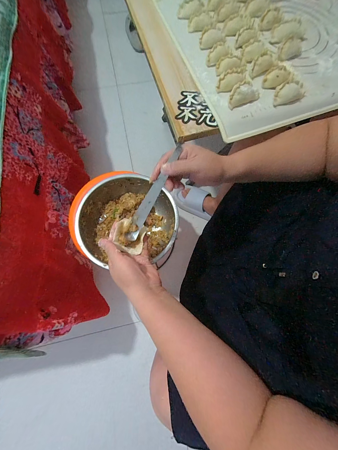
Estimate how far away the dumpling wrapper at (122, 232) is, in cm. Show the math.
Edge pixels: (130, 217), (130, 254)
Physical size ≈ 6.7 cm
Size in pixels = 254 − 217 = 37 px
Focal length ≈ 180 px
Depth = focal length × physical size ÷ size in pixels = 180 × 6.7 ÷ 37 = 32.6 cm
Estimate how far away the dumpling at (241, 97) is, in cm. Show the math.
Edge pixels: (228, 104), (258, 92)
Physical size ≈ 5.6 cm
Size in pixels = √((258 − 228)² + (104 − 92)²) = 32 px
Depth = focal length × physical size ÷ size in pixels = 180 × 5.6 ÷ 32 = 31.5 cm
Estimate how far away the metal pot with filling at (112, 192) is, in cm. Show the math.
Edge pixels: (74, 221), (179, 221)
Physical size ≈ 25.8 cm
Size in pixels = 179 − 74 = 105 px
Depth = focal length × physical size ÷ size in pixels = 180 × 25.8 ÷ 105 = 44.2 cm
